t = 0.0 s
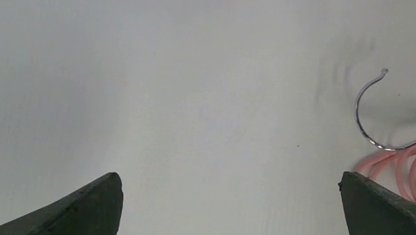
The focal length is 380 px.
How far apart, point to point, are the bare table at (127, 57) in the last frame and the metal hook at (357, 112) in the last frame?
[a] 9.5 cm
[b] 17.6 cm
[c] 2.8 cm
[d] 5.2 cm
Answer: b
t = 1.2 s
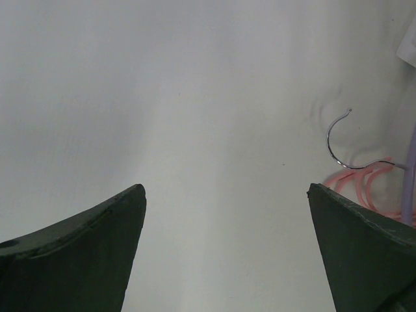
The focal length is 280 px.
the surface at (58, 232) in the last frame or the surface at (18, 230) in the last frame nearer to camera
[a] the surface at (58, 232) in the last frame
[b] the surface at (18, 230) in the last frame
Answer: a
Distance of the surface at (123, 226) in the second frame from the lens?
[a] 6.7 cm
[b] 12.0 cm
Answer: b
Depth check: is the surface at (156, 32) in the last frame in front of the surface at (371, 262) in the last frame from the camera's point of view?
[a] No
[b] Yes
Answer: a
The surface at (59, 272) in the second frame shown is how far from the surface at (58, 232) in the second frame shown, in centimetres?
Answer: 1.4 cm
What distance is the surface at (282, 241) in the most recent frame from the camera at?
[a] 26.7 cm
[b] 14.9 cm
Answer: a
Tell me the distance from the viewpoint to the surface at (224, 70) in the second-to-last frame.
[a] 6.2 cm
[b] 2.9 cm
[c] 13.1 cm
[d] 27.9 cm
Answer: d
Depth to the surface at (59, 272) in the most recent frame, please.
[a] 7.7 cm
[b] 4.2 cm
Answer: a
